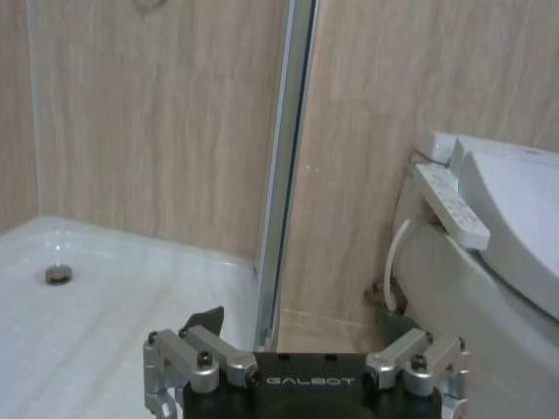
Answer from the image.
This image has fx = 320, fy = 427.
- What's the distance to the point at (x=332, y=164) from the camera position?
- roughly 107.7 centimeters
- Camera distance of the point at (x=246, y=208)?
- roughly 110.5 centimeters
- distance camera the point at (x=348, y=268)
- roughly 114.3 centimeters
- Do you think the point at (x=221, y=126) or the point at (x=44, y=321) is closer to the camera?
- the point at (x=44, y=321)
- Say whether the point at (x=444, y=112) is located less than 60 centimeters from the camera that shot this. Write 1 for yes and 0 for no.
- 0
